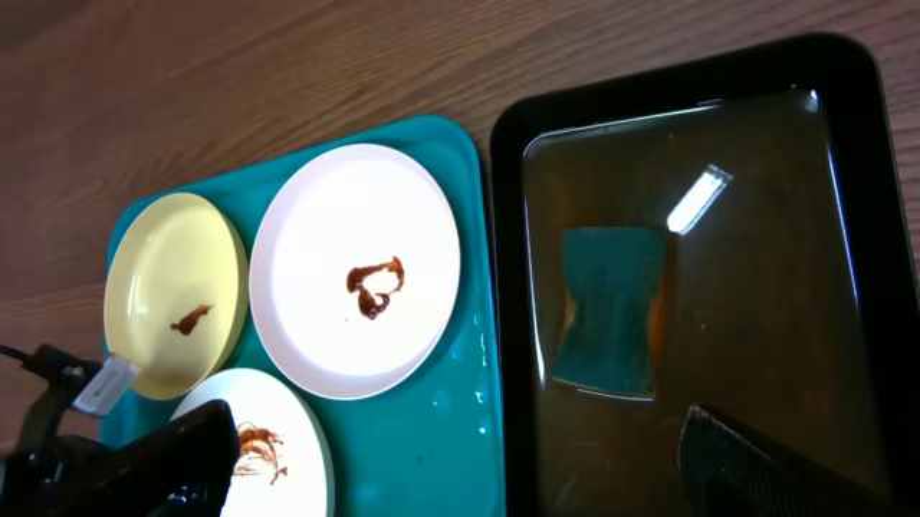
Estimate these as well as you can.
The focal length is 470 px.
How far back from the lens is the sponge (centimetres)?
25.3

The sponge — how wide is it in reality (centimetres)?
5.1

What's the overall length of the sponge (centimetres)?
9.0

